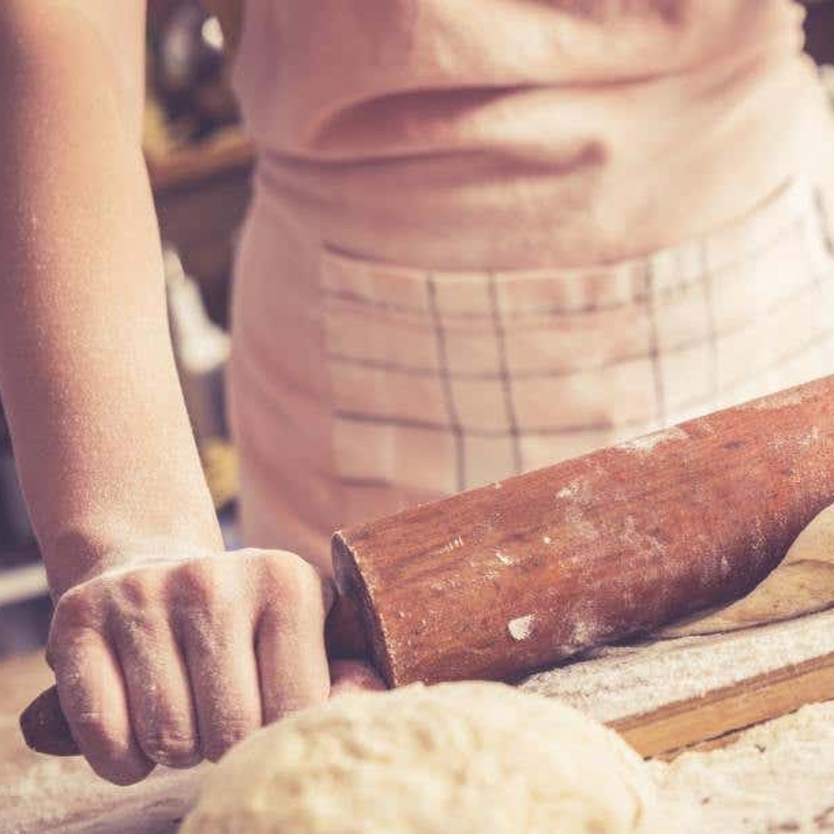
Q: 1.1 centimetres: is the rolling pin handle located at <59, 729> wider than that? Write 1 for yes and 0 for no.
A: 1
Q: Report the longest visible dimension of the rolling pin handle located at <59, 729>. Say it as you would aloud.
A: twelve centimetres
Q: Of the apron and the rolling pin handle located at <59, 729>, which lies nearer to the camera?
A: the rolling pin handle
